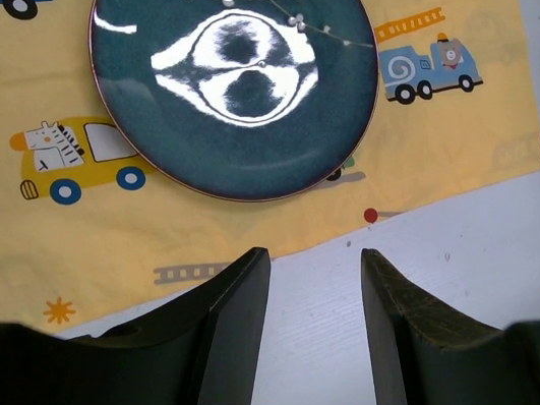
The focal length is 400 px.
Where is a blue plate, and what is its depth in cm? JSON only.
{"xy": [236, 68], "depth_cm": 31.3}
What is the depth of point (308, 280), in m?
0.350
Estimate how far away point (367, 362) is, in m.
0.373
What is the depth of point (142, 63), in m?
0.282
